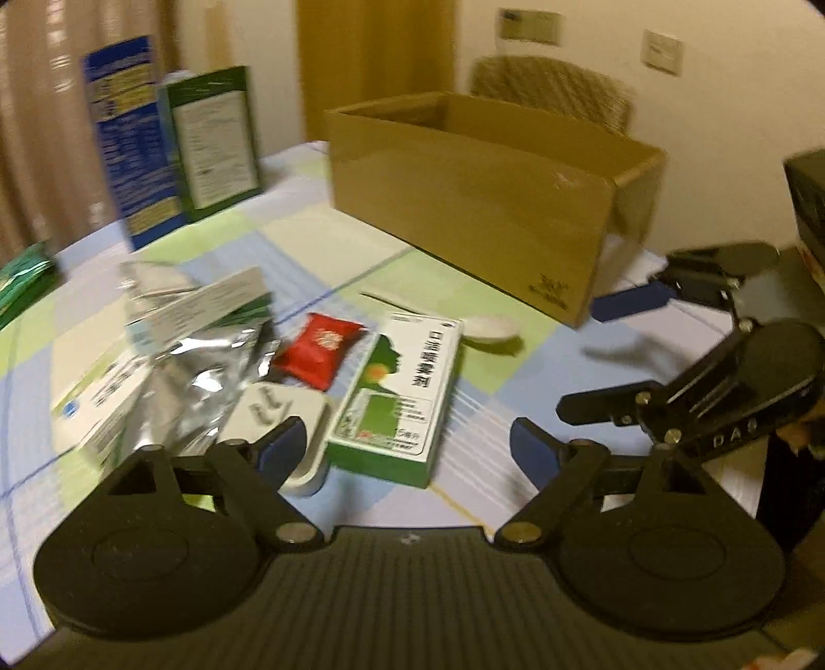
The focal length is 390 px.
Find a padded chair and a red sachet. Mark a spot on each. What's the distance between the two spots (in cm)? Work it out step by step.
Padded chair: pixel (552, 90), depth ≈ 71.7 cm
Red sachet: pixel (320, 343), depth ≈ 26.6 cm
Offset in the image plane ≈ 68.1 cm
Depth offset = 71.7 − 26.6 = 45.1 cm
Straight-line distance = √(offset in the image plane² + depth offset²) = √(68.1² + 45.1²) = 81.7 cm
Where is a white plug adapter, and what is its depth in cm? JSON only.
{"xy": [301, 402], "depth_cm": 21.5}
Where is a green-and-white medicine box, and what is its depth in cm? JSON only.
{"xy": [402, 397], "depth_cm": 21.3}
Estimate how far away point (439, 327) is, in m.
0.259
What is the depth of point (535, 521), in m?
0.063
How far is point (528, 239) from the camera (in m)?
0.286
